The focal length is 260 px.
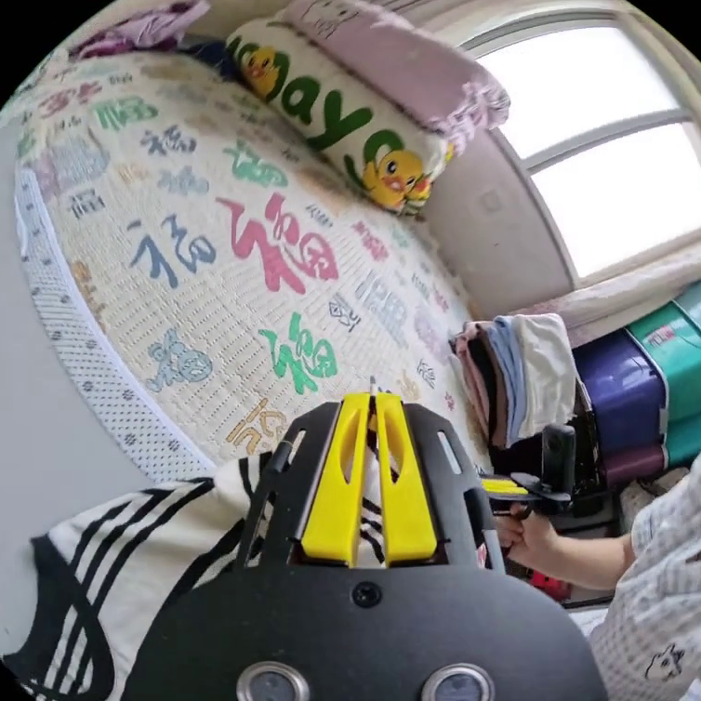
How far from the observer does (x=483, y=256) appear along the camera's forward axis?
4.013 ft

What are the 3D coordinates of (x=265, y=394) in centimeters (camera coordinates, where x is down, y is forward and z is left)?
(4.6, 27.3, 9.2)

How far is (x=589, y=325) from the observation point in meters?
0.93

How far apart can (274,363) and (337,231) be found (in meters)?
0.38

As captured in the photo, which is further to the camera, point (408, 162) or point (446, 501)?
point (408, 162)

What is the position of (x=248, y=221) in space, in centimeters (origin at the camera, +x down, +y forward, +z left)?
(-20.1, 36.8, 15.7)

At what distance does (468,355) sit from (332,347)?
1.598ft

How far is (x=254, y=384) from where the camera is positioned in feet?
0.88

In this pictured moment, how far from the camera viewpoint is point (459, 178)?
1.08 meters

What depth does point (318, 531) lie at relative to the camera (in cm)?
5.9

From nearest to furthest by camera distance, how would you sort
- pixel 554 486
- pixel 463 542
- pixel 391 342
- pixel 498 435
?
pixel 463 542 → pixel 554 486 → pixel 391 342 → pixel 498 435

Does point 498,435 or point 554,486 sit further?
point 498,435

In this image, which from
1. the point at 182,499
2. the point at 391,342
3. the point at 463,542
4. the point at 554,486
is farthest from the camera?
the point at 391,342

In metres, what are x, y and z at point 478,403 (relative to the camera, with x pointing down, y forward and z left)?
(0.142, 0.677, -0.364)

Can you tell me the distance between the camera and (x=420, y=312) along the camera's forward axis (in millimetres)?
683

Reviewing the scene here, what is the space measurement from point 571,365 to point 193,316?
0.94m

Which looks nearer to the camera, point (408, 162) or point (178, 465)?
point (178, 465)

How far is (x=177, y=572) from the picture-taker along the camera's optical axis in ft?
0.40

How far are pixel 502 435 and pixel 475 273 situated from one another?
94.0cm

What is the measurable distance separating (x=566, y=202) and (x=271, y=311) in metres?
1.55

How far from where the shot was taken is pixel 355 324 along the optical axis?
44.0 centimetres

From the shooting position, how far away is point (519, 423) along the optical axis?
0.64 metres

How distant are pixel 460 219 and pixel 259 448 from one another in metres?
1.39
